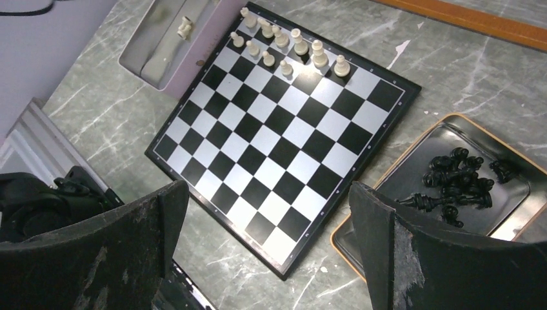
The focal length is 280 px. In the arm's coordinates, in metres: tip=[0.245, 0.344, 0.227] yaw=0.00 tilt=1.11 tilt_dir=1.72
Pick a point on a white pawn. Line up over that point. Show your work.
White pawn: at (342, 66)
Going straight down, the gripper lands at: (323, 204)
Error right in the image ≈ 0.033 m
Error up in the image ≈ 0.167 m
Image right, in the arm's axes = (cos(yaw), sin(yaw)) = (cos(0.00), sin(0.00)) = (1.000, 0.000)
Image up, in the arm's axes = (-sin(yaw), cos(yaw)) = (0.000, 1.000)
Move = error right × image right + error up × image up = 0.033 × (1.000, 0.000) + 0.167 × (0.000, 1.000) = (0.033, 0.167) m
Goal = tip + move = (0.245, 0.344) + (0.033, 0.167) = (0.278, 0.511) m
Length of the move = √(0.033² + 0.167²) = 0.170 m
Lined up to begin with (within 0.02 m)? 0.170 ≥ 0.02, so no
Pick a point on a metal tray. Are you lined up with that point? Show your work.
Metal tray: at (500, 222)
Going straight down, the gripper lands at: (323, 204)
Error right in the image ≈ 0.185 m
Error up in the image ≈ -0.020 m
Image right, in the arm's axes = (cos(yaw), sin(yaw)) = (cos(0.00), sin(0.00)) = (1.000, 0.000)
Image up, in the arm's axes = (-sin(yaw), cos(yaw)) = (0.000, 1.000)
Move = error right × image right + error up × image up = 0.185 × (1.000, 0.000) + (-0.020) × (0.000, 1.000) = (0.185, -0.020) m
Goal = tip + move = (0.245, 0.344) + (0.185, -0.020) = (0.430, 0.324) m
Length of the move = √(0.185² + (-0.020)²) = 0.186 m
Lined up (within 0.02 m)? 0.186 ≥ 0.02, so no
